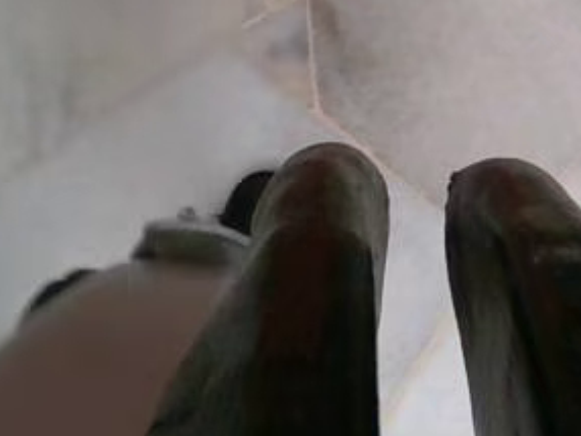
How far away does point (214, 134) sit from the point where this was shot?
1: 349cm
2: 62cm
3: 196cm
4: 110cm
2
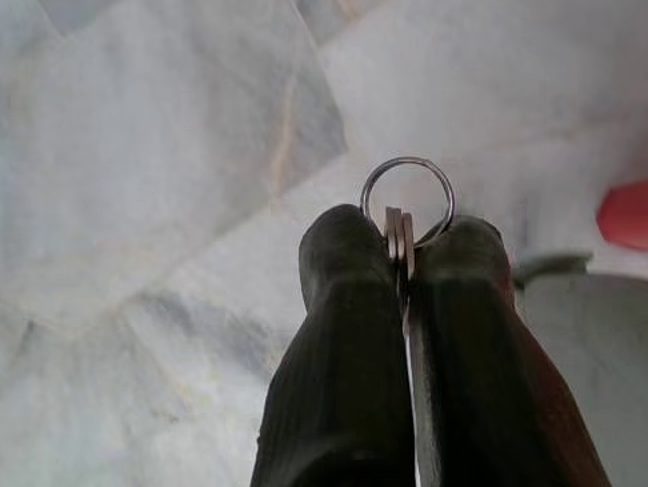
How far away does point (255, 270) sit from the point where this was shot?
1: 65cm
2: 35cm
1
